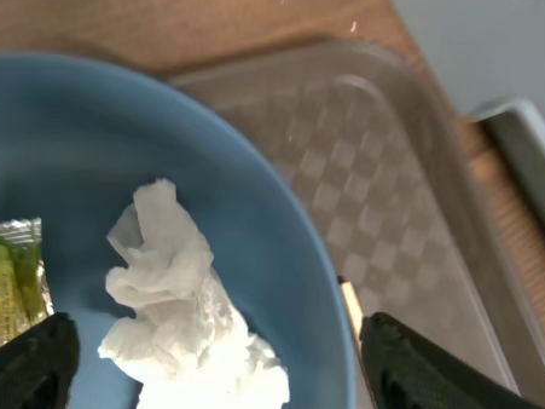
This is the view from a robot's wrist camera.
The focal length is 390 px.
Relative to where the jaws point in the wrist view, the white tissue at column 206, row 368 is 40 mm down.
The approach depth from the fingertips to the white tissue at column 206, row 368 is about 24 mm.
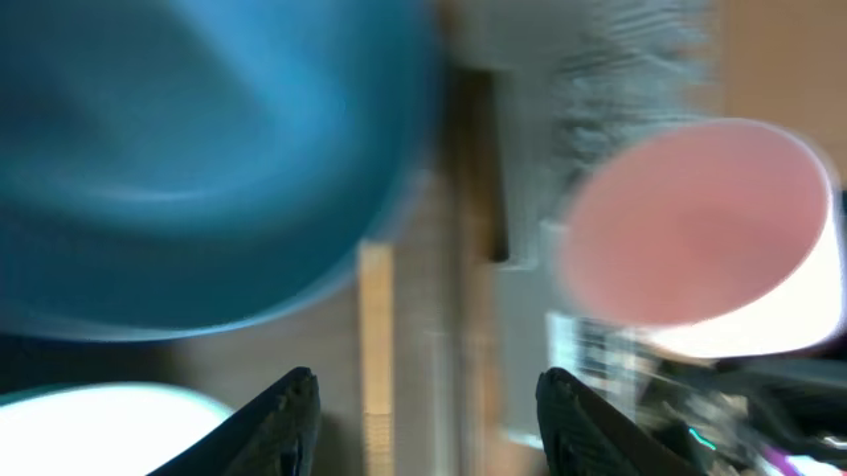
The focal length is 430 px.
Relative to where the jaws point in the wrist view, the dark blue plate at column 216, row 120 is 38 mm up.
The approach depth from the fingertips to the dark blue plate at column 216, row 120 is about 109 mm.
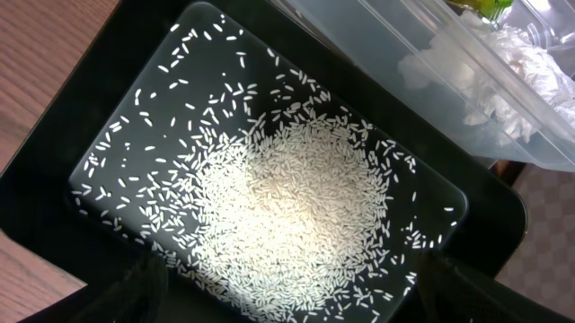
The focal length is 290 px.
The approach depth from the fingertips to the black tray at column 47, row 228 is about 67 mm.
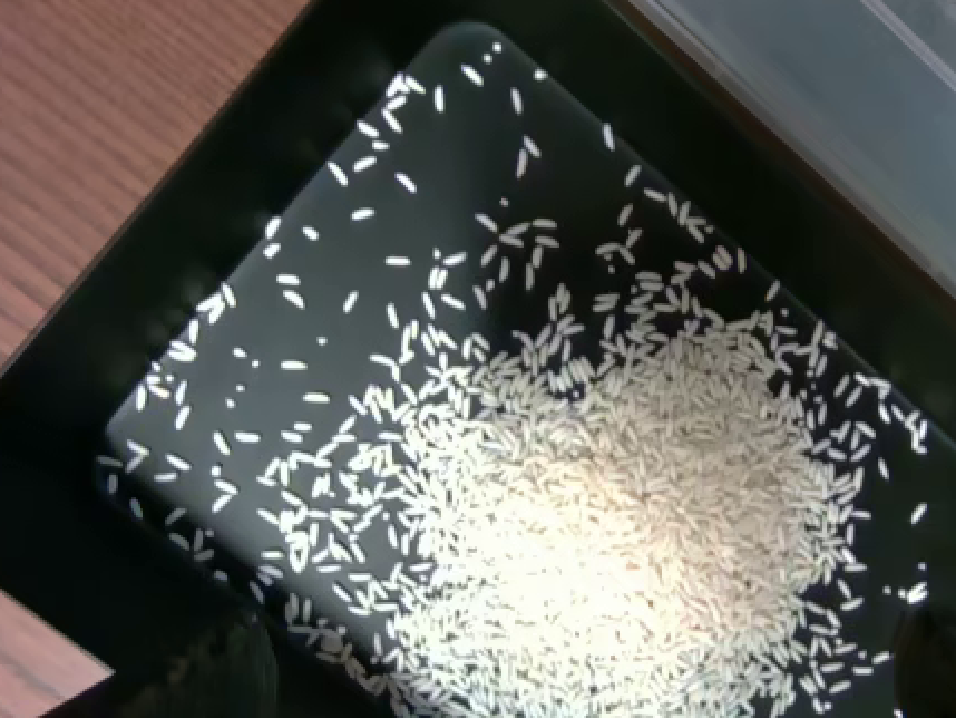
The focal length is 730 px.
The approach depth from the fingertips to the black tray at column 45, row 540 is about 82 mm.
